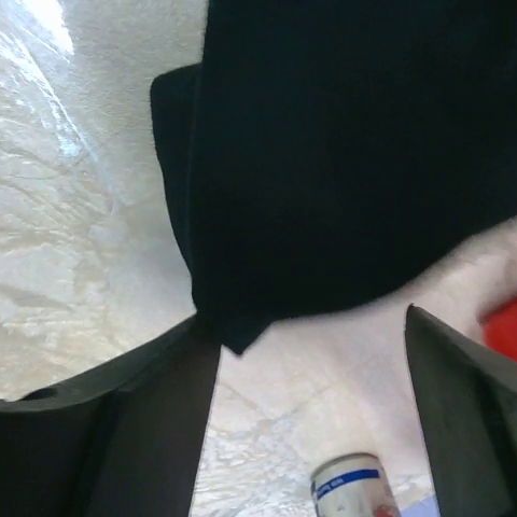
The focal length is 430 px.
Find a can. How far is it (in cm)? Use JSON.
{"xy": [351, 490], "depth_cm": 26.8}
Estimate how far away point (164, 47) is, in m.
0.11
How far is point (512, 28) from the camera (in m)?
0.12
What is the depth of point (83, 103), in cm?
11.3
